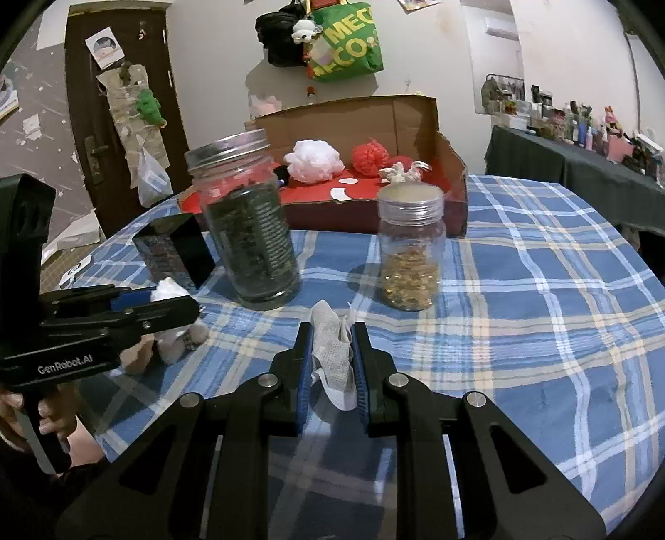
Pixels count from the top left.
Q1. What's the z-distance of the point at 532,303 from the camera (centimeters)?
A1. The point at 532,303 lies at roughly 14.5 cm from the camera.

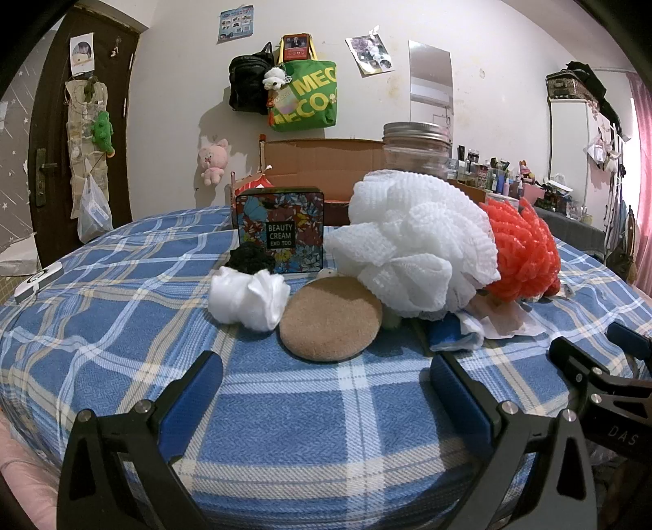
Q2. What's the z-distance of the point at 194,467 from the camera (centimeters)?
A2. The point at 194,467 lies at roughly 6.2 cm from the camera.

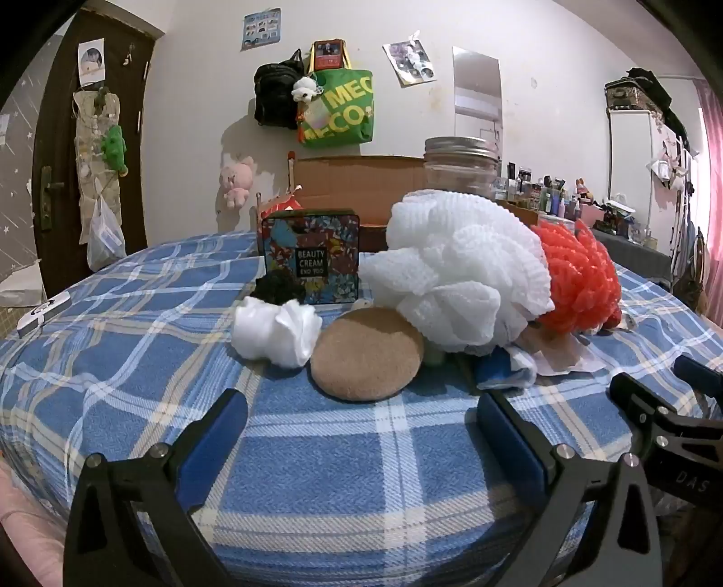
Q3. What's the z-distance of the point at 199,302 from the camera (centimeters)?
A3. The point at 199,302 lies at roughly 20.1 cm from the camera.

